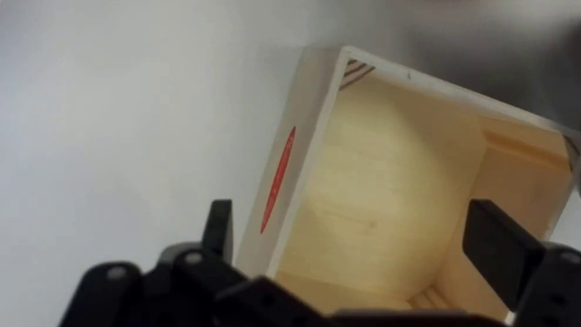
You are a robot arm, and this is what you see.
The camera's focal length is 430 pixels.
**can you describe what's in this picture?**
an open, light wooden box sits at an angle on a plain whitish surface, and it looks empty from here. there's a thin red mark on its outer side and some dark stripes near a corner. black gripper fingers reach in from the bottom of the view.

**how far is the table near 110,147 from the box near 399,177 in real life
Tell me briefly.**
0.164 m or so.

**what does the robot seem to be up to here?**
probably reaching for the wooden box

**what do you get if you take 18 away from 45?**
27

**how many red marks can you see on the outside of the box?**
just one

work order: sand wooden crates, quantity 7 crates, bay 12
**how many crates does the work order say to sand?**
7 crates

